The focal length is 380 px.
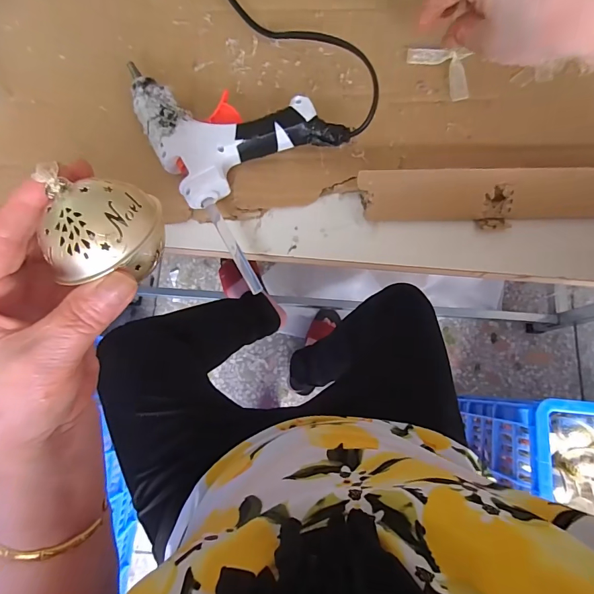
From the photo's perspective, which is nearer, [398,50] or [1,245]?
[1,245]

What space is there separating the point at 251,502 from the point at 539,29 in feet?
1.061

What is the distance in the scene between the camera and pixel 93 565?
0.737ft

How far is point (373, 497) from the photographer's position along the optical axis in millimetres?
212

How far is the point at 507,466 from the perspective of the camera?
70.5cm

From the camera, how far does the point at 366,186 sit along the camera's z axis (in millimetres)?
257

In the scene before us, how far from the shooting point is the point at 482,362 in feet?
3.327

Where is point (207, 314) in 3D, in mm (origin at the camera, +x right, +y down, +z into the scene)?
(-159, 30, 674)

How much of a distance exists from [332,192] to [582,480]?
0.660 m

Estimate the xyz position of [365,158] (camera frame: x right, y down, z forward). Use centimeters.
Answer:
(5.0, -10.1, 27.7)

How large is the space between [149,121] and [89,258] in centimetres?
14.0

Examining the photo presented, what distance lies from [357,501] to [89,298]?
176 mm

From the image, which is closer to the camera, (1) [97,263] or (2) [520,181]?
(1) [97,263]

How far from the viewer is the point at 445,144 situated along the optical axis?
0.908 feet

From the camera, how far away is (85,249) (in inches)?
6.42

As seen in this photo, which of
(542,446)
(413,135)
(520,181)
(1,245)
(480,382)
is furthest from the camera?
(480,382)

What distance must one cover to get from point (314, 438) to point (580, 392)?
1013 mm

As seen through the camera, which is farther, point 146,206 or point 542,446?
point 542,446

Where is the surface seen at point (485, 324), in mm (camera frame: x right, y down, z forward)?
(514, 76, 1036)

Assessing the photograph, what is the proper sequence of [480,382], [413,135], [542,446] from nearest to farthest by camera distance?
[413,135]
[542,446]
[480,382]

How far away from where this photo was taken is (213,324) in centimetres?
67.8

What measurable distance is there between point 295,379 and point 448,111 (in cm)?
70.2

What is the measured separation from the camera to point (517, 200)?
0.850ft
